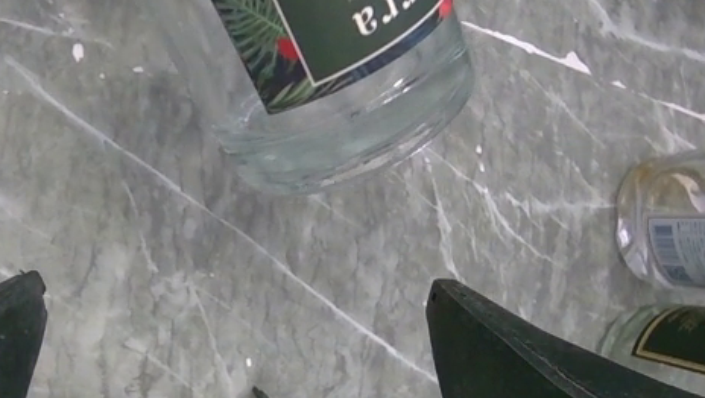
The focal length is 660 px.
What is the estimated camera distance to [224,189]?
0.325 metres

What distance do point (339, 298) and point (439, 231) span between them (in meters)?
0.072

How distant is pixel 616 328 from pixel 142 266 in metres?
0.292

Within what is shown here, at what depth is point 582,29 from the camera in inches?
17.16

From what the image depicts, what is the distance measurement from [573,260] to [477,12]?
0.527 ft

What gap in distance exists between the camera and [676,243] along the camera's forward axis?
0.401 metres

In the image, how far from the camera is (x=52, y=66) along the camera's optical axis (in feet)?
0.948

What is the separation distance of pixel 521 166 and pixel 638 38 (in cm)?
12.8

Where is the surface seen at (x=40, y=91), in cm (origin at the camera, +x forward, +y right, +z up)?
(28.6, -14.3, 4.9)

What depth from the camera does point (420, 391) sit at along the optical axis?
14.66 inches

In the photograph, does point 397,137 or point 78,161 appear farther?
point 78,161

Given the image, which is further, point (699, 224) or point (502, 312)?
point (699, 224)

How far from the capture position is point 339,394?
350 millimetres

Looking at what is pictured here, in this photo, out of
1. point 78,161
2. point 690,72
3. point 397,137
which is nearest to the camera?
point 397,137

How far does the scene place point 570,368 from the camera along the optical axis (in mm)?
96

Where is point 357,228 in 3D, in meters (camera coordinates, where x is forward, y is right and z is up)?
(0.358, 0.002, -0.016)

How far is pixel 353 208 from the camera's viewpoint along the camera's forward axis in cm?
35.7

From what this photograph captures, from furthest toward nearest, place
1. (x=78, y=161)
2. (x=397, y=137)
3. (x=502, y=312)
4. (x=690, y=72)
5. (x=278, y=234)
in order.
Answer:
(x=690, y=72) → (x=278, y=234) → (x=78, y=161) → (x=397, y=137) → (x=502, y=312)

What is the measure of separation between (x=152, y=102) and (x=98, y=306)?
101 millimetres

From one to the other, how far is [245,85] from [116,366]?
173 millimetres

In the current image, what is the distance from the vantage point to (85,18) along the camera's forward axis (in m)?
0.297

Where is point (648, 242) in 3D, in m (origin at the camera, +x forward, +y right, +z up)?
(0.419, 0.173, -0.026)

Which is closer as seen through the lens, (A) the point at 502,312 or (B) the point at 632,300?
(A) the point at 502,312
